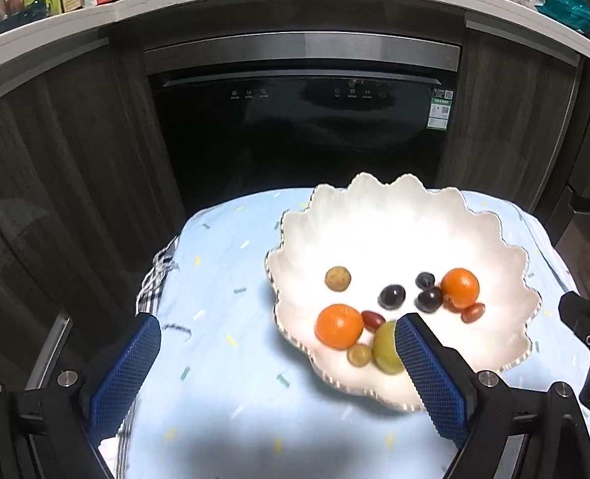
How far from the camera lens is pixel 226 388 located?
25.4 cm

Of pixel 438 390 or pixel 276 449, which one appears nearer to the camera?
pixel 438 390

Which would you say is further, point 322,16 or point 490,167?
point 490,167

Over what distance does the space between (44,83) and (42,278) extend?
0.914 feet

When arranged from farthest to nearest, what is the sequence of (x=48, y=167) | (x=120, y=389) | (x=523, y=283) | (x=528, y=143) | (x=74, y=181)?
(x=528, y=143), (x=74, y=181), (x=48, y=167), (x=523, y=283), (x=120, y=389)

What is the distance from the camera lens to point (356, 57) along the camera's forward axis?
0.45m

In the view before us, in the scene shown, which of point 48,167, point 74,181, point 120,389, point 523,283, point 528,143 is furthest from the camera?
point 528,143

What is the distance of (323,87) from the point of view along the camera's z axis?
0.49m

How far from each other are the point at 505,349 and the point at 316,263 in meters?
0.22

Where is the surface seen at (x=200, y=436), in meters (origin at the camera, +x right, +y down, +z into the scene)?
(-0.080, 0.175, 0.218)

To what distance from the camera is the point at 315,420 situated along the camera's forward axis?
23.4 centimetres

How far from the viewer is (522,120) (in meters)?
0.48

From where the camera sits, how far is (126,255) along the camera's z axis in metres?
0.55

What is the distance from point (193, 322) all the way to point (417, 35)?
550 millimetres

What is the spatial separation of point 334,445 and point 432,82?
0.56 metres

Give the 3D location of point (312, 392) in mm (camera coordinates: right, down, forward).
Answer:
(17, 140, 254)

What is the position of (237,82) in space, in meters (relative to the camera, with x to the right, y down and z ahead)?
(-0.101, -0.284, 0.494)

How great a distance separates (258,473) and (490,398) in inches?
8.72

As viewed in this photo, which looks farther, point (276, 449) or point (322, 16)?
point (322, 16)

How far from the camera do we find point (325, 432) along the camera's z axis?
22.6cm

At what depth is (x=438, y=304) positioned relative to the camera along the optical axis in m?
0.29

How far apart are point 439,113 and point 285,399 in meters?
0.54

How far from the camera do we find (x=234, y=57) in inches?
17.99
